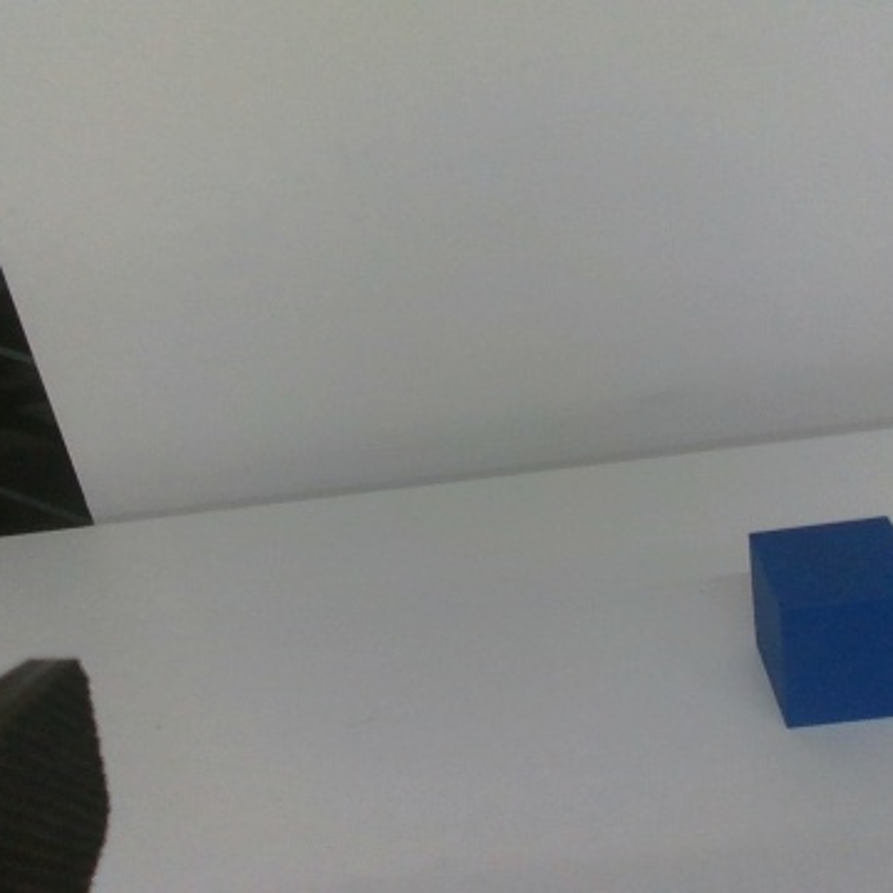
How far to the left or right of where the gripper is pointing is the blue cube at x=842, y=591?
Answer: I'd say 0.115 m to the right.
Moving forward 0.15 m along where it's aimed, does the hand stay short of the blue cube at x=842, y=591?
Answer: Yep
